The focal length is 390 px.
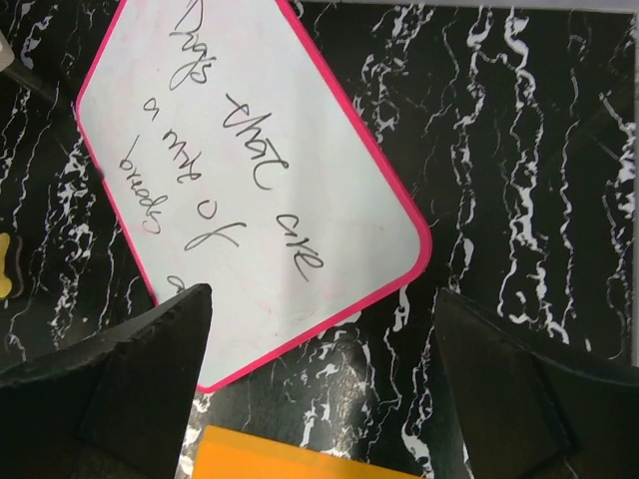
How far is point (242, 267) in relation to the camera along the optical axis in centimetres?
30.9

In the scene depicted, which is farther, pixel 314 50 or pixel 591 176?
pixel 591 176

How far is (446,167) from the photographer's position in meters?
0.40

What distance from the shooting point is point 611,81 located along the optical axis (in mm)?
399

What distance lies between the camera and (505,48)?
0.42 metres

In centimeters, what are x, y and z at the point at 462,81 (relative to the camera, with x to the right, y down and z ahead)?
(15.1, -17.6, 42.0)

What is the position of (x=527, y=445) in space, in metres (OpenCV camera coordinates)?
(0.044, 0.043, 0.083)

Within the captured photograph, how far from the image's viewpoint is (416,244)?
224 millimetres

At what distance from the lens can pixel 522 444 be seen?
8.5 centimetres

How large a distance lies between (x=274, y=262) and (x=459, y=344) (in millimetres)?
187

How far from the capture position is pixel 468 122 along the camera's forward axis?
40.9 cm

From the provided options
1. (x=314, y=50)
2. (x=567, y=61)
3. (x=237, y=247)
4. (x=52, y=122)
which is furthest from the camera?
(x=52, y=122)

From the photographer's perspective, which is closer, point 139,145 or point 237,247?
point 237,247

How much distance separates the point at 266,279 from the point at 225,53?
0.17 meters

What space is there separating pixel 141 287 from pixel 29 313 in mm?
136

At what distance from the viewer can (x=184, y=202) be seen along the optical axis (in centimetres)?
34.0

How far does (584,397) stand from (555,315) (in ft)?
1.13

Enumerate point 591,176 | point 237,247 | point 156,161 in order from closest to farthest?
point 237,247
point 156,161
point 591,176

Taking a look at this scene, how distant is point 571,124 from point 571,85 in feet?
0.15

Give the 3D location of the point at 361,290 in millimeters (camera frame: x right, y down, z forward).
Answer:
(24, 30, 249)

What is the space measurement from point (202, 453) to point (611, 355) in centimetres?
39.1

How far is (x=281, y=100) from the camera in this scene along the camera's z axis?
26.5cm

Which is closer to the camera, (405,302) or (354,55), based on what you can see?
(405,302)
